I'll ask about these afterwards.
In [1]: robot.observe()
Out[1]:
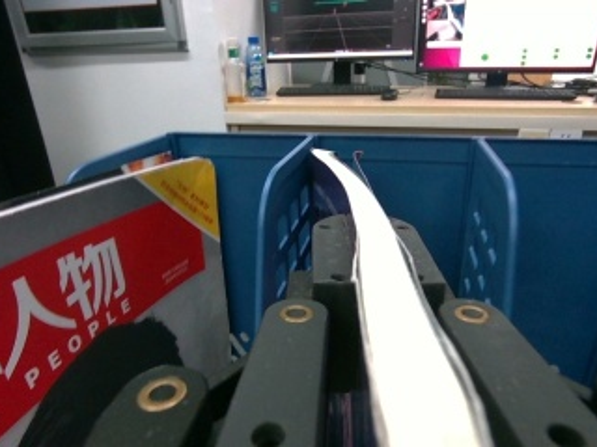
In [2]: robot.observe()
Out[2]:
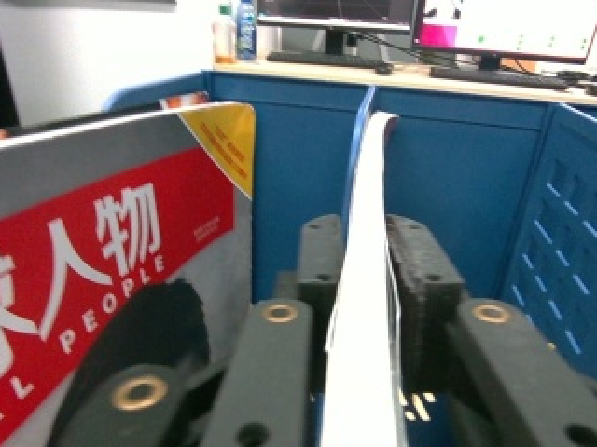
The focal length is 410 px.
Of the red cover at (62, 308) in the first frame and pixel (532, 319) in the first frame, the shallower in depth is the red cover at (62, 308) in the first frame.
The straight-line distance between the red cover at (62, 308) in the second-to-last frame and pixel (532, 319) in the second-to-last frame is 0.231 metres.
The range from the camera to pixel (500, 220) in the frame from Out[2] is 0.198 metres.
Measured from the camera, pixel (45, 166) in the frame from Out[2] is 0.109 metres away.
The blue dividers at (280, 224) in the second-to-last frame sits 0.163 metres from the camera.
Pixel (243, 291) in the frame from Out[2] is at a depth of 0.238 metres.
